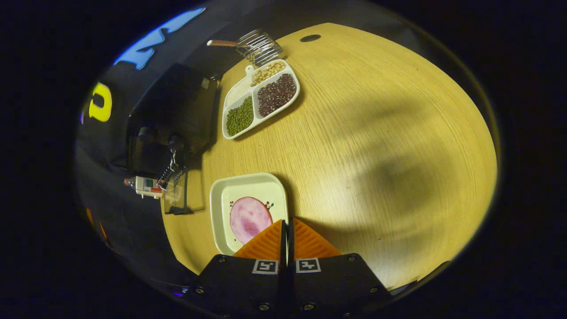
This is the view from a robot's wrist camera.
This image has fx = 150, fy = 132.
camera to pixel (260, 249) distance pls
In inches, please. 3.4 inches
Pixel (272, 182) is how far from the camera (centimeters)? 16.8 centimeters
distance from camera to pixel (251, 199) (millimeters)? 177 millimeters
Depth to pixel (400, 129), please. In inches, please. 3.9 inches
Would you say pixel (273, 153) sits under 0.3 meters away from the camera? yes
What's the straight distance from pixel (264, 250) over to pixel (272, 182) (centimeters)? 9.5 centimeters
